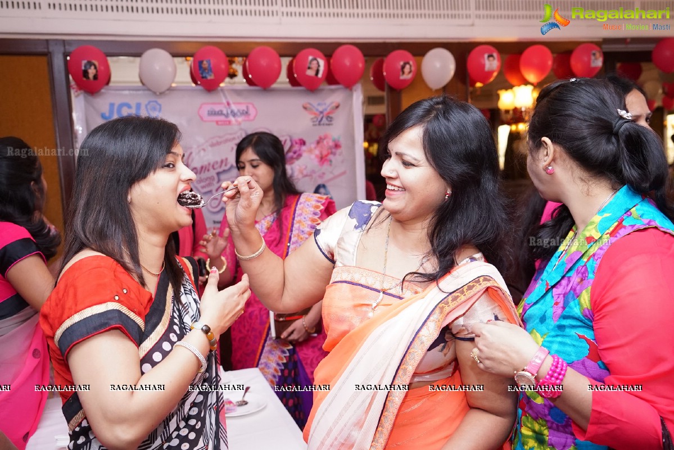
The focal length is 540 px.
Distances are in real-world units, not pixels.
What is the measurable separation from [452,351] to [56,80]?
9.58 feet

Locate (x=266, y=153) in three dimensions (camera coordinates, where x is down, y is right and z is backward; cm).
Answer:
(-40, -39, -294)

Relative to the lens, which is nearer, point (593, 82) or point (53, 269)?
point (593, 82)

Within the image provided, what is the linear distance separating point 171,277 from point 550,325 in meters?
1.00

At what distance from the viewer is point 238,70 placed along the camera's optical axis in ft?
11.9

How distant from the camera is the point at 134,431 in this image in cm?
107

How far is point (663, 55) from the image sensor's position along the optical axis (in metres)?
3.79

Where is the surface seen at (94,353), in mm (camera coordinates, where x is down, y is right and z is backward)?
(254, -481, -1062)

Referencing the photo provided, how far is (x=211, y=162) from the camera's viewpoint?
11.4 ft

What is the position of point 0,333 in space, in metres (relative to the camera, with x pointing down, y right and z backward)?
(0.41, -1.26, -2.00)

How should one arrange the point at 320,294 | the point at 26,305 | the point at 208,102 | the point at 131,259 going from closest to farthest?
the point at 131,259
the point at 320,294
the point at 26,305
the point at 208,102

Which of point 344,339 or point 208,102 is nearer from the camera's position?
point 344,339

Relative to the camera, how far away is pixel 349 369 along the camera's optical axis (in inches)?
52.6

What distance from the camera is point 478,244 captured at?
1.45 metres

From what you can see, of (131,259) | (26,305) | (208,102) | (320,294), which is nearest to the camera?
(131,259)

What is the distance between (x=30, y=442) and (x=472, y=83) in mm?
3446

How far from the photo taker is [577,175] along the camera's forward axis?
1432mm

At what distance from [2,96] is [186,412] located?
2.74 m

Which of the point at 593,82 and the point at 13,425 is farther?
the point at 13,425

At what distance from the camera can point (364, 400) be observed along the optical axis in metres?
1.31

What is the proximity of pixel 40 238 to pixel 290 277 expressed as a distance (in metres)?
1.20

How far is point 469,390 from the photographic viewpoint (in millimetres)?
1335

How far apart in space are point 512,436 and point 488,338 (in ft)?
1.60
